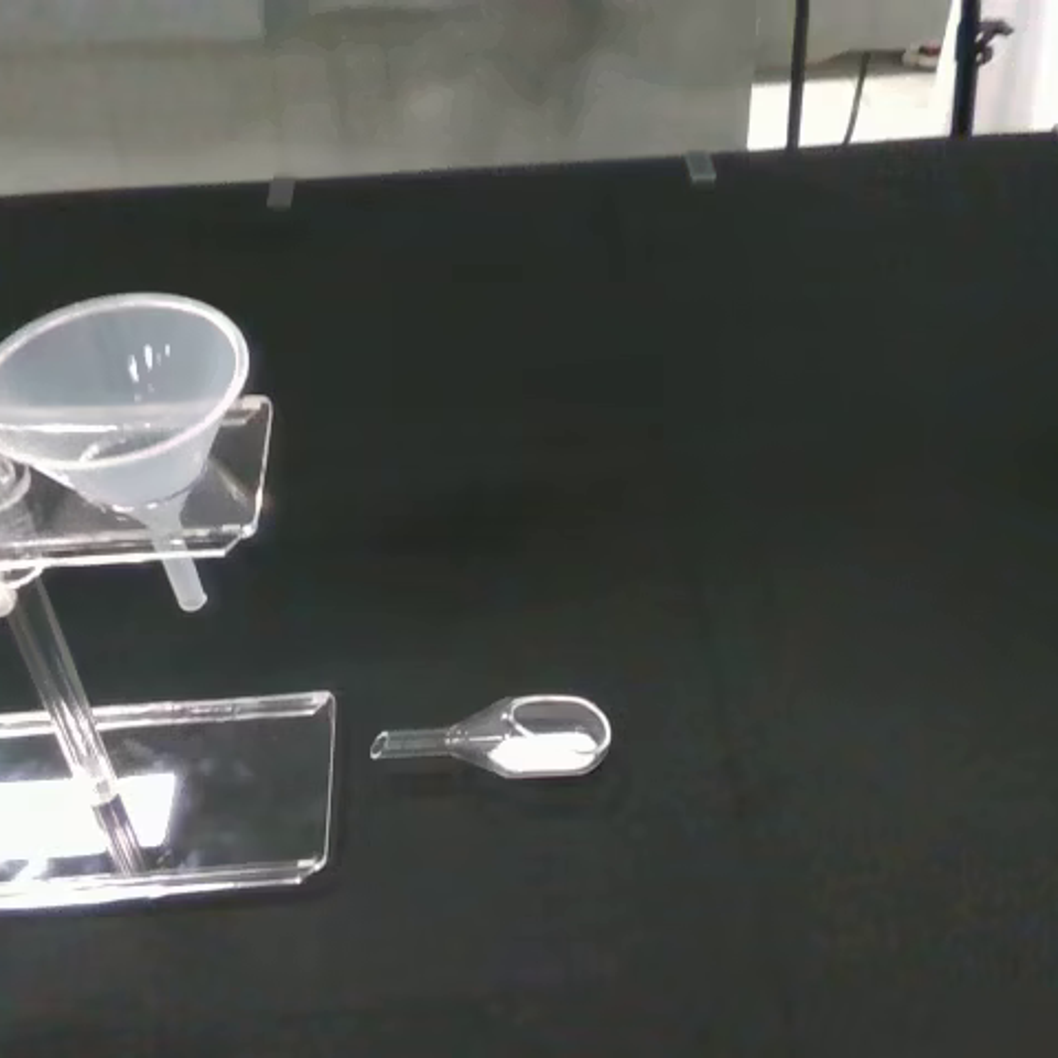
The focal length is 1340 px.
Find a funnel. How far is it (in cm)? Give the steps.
Pixel: (109, 395)
Edge pixels: (82, 495), (230, 320)
Apparent span = √((230 − 82)² + (495 − 320)²) = 229 px
Physical span ≈ 7.7 cm
Depth = focal length × physical span / apparent span = 1340 × 7.7 / 229 = 45.1 cm
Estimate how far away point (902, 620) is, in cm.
65.7
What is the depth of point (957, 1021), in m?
0.51
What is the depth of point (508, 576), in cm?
68.4
